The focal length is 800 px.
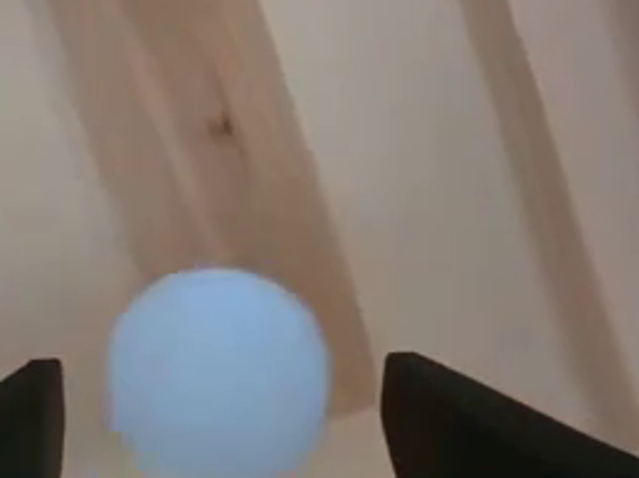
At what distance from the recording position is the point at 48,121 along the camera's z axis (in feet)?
0.487

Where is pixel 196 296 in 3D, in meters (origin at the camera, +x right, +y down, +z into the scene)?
(-0.015, 0.007, 0.092)

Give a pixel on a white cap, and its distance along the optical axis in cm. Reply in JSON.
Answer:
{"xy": [218, 405], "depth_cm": 9.2}

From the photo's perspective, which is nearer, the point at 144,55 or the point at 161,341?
the point at 161,341

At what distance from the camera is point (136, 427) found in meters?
0.090

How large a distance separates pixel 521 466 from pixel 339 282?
0.264ft

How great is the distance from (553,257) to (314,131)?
5.0cm

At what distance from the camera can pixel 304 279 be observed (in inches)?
6.08

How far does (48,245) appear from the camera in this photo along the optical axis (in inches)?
5.82

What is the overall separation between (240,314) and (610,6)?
0.108 meters

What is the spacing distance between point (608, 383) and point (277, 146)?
2.97 inches

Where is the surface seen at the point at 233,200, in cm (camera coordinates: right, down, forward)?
(-1.7, -0.7, 15.3)

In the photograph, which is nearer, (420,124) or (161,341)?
(161,341)

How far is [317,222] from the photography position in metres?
0.155

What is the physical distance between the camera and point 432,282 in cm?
15.8

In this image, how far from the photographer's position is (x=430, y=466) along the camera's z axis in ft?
0.310

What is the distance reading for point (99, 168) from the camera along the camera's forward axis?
15.0cm

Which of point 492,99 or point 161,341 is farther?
point 492,99
